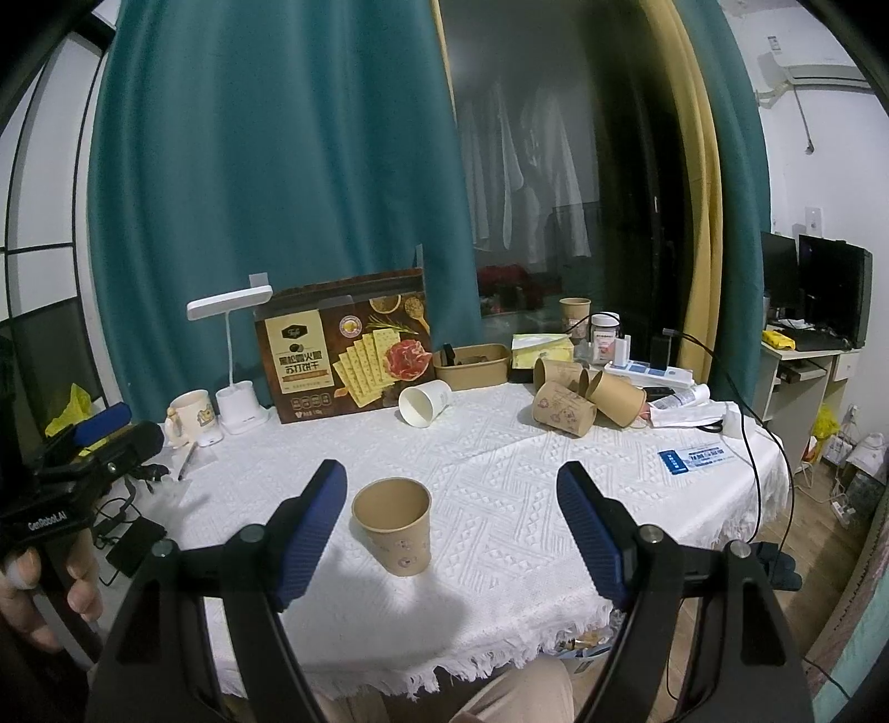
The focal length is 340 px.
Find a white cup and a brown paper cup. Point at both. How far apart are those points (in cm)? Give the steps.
White cup: at (421, 402), depth ≈ 57.9 cm
Brown paper cup: at (390, 508), depth ≈ 32.2 cm
Offset in the image plane ≈ 8.6 cm
Depth offset = 57.9 - 32.2 = 25.7 cm
Total distance = √(offset in the image plane² + depth offset²) = √(8.6² + 25.7²) = 27.1 cm
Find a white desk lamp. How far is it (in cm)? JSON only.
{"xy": [242, 412], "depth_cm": 62.4}
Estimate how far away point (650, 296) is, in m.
1.064
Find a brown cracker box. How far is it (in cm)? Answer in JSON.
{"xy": [340, 347], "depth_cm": 60.7}
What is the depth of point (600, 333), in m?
0.700
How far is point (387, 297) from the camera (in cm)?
59.8
